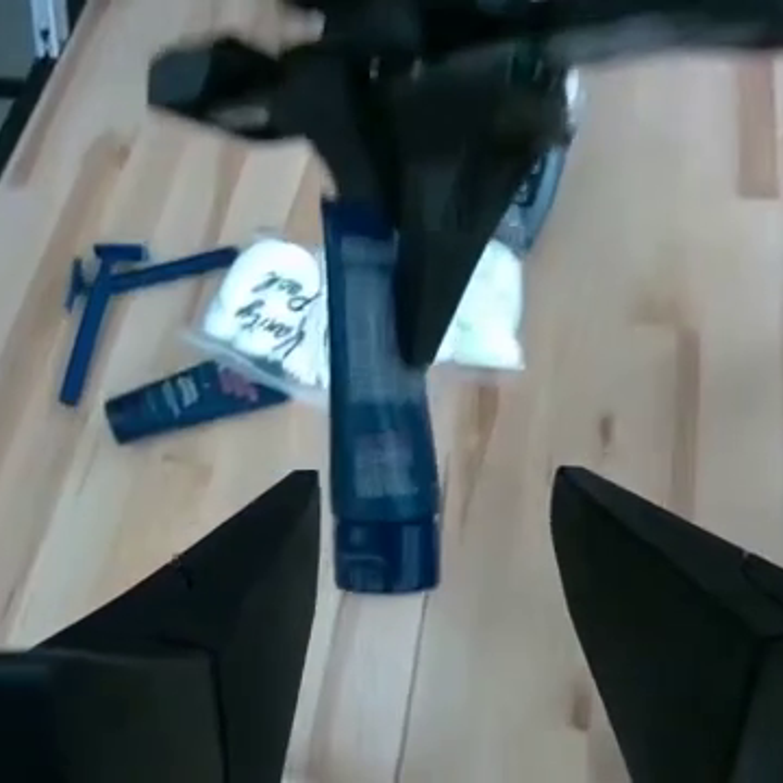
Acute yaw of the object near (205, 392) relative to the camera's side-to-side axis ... 18°
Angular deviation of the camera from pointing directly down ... 24°
